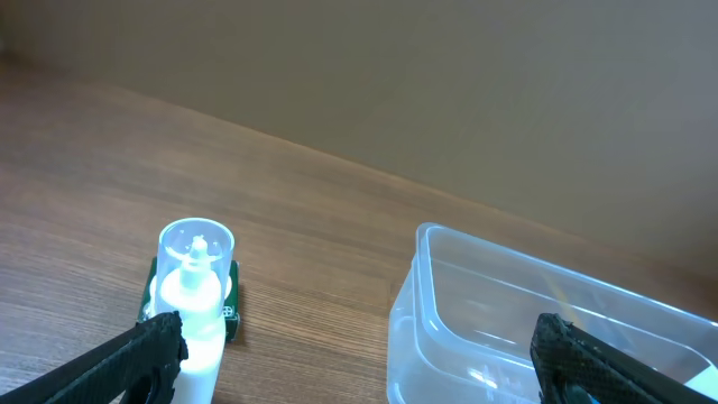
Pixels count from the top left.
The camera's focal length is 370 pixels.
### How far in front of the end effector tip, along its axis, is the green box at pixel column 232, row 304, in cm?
It's 13.6 centimeters.

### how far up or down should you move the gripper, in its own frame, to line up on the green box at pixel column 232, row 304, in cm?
Go 11.3 centimeters down.

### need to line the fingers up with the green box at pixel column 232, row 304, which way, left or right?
The green box at pixel column 232, row 304? left.

